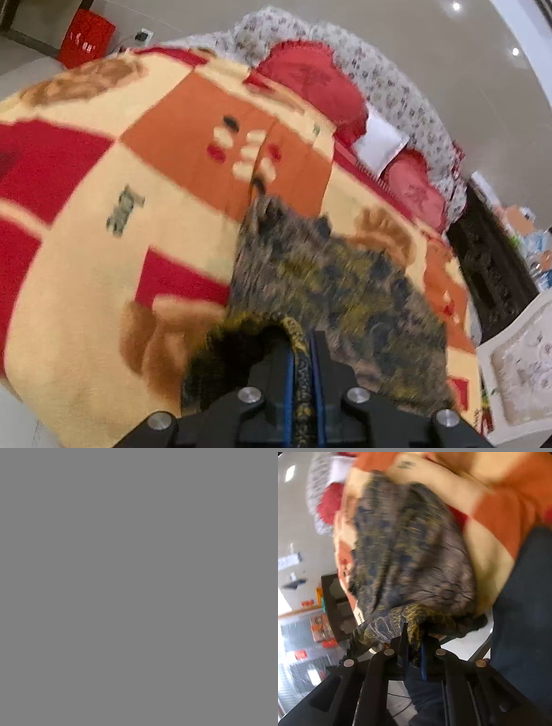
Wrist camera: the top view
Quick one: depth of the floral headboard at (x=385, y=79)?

1006 millimetres

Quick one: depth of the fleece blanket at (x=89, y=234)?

188 millimetres

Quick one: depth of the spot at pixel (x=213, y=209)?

313 millimetres

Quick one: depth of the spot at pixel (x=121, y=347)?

159 millimetres

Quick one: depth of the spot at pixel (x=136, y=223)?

232 millimetres

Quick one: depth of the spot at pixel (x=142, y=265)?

214 millimetres

